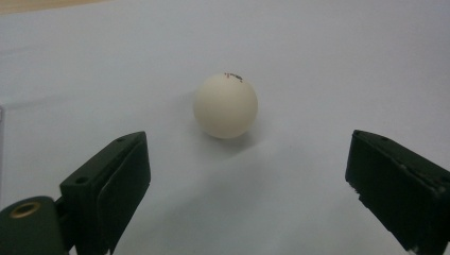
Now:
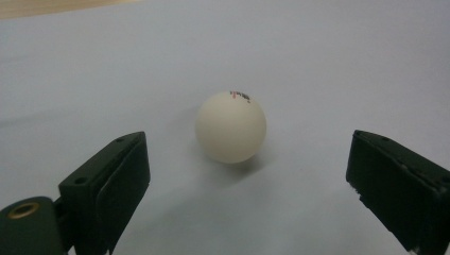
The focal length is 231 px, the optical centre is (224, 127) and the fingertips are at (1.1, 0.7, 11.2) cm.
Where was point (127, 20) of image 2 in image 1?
[128, 15]
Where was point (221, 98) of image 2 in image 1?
[216, 78]
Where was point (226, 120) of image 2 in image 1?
[221, 97]
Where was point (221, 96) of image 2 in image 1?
[216, 77]
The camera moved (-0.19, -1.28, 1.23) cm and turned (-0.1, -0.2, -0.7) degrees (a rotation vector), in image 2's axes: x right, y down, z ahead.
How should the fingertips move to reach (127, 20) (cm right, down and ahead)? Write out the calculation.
Same point in image 1: (128, 15)
Lens distortion: small
Without the rotation = (128, 15) rotated by (0.1, 0.2, 0.7) degrees = (130, 14)
Parallax in y = 14 - 20 = -6 px, too small to triangulate
Depth ≈ 21.0 cm
Right of the camera = (x - centre x) × depth / focal length = (127 - 224) × 21.0 / 231 = -8.8 cm
Down from the camera = (y - centre y) × depth / focal length = (20 - 127) × 21.0 / 231 = -9.7 cm
From the fingertips = (right, down, depth) - fingertips = (-8.8, -9.7, 21.0) - (1.1, 0.7, 11.2) = (-9.9, -10.4, 9.8) cm
Would closing now pinch that exact spot? no
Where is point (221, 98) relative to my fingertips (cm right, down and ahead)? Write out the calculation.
Same point in image 1: (216, 78)
Lens distortion: small
Without the rotation = (216, 78) rotated by (0.1, 0.2, 0.7) degrees = (217, 77)
Parallax in y = 77 - 98 = -21 px
Pixels from centre = 77 - 127 = -50 px
Depth = (focal length × move down - pixels from centre × move ahead) / parallax = (231 × (-1.28) - (-50) × 1.23) / (-21) = (-295.68 - (-61.5)) / (-21) = -234.18 / (-21) = 11.2 cm
Right of the camera = (x - centre x) × depth / focal length = (221 - 224) × 11.2 / 231 = -0.1 cm
Down from the camera = (y - centre y) × depth / focal length = (98 - 127) × 11.2 / 231 = -1.4 cm
From the fingertips = (right, down, depth) - fingertips = (-0.1, -1.4, 11.2) - (1.1, 0.7, 11.2) = (-1.2, -2.1, 0.0) cm
Would closing now pinch that exact spot? no
